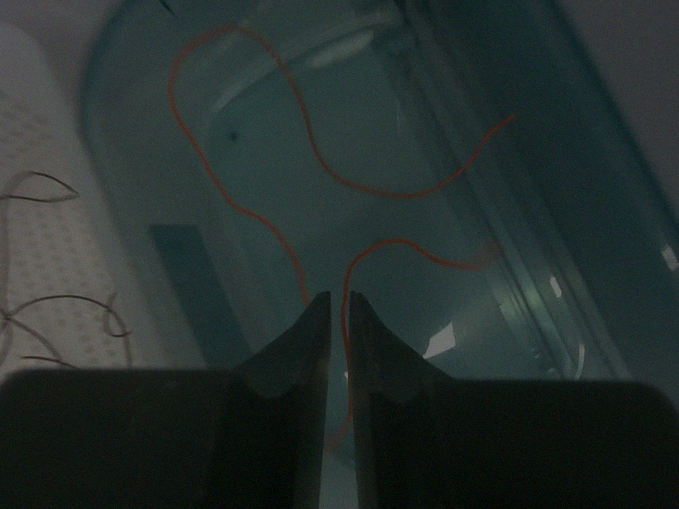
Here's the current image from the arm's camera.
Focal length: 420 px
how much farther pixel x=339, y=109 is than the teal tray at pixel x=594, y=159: 94 mm
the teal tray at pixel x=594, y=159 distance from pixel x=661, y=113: 32 mm
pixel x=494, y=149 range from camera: 265 mm
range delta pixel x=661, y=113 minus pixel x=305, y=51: -125 mm
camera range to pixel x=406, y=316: 280 mm
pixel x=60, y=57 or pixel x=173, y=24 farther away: pixel x=173, y=24
